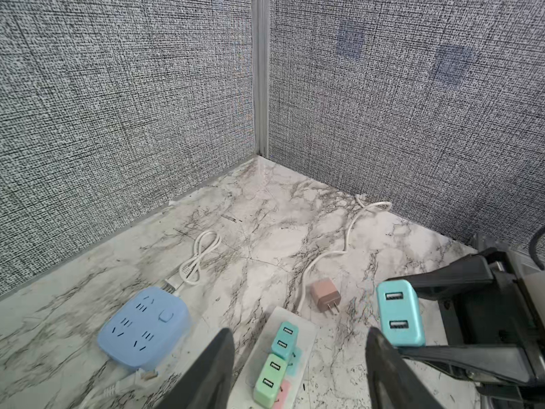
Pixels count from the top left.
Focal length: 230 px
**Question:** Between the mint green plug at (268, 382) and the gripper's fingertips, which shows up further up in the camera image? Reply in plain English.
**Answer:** In the camera image, the gripper's fingertips appear further up.

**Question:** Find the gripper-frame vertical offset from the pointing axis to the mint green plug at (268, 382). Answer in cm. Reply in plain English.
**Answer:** The gripper's vertical error to the mint green plug at (268, 382), expressed in its own frame, is 19.7 centimetres down.

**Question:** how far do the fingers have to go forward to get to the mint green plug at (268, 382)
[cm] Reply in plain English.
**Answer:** In the gripper's forward direction, the gap from the tips to the mint green plug at (268, 382) measures 8.7 centimetres.

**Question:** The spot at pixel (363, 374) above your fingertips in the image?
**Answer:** No.

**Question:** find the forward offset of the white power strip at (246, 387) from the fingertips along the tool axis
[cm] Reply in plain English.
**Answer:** The approach-axis offset between the TCP and the white power strip at (246, 387) is 9.9 centimetres.

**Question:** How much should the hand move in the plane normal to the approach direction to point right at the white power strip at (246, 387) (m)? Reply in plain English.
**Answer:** The sideways and vertical offset from the gripper's axis to the white power strip at (246, 387) is 0.063 metres left and 0.230 metres down.

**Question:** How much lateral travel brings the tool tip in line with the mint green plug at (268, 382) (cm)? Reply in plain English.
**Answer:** Measured sideways from the fingers, the position of the mint green plug at (268, 382) is 3.1 centimetres left.

